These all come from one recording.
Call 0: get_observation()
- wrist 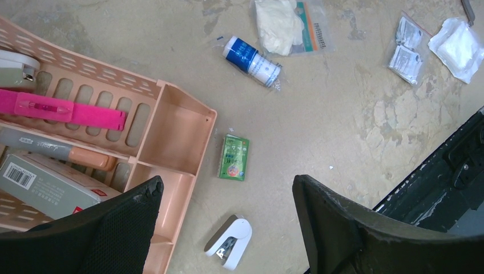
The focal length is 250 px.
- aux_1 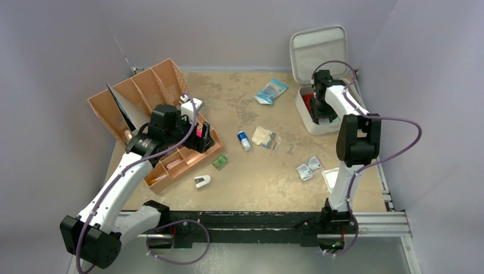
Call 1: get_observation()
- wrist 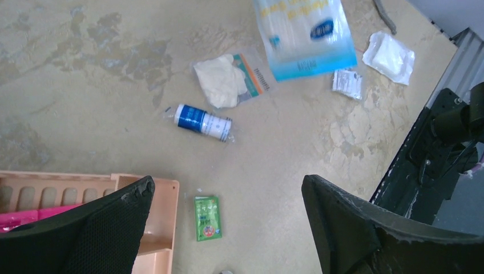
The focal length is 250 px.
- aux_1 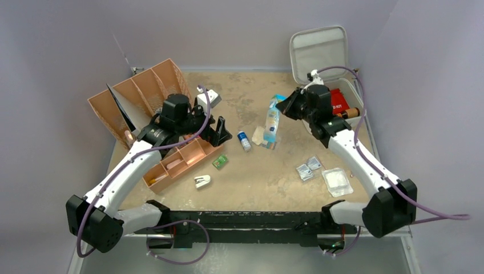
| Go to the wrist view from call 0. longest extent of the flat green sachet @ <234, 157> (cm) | 5.6 |
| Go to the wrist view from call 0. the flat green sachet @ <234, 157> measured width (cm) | 3.4 |
